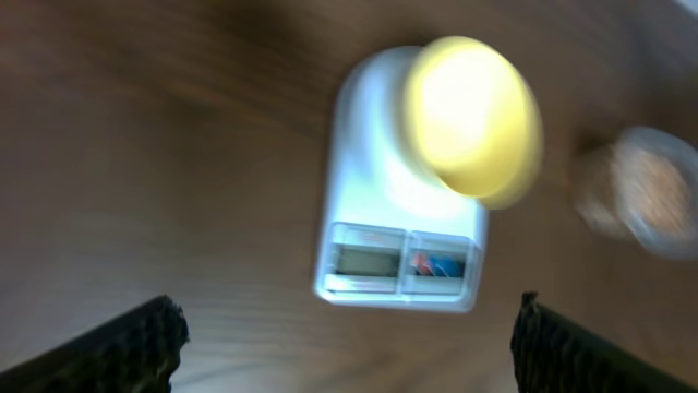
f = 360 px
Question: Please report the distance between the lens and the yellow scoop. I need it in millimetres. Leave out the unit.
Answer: 307

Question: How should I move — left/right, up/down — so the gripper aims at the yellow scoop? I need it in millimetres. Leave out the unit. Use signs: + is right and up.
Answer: (+104, +5)

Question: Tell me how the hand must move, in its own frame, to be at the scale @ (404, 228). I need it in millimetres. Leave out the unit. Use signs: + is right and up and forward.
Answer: (+44, -84, +187)

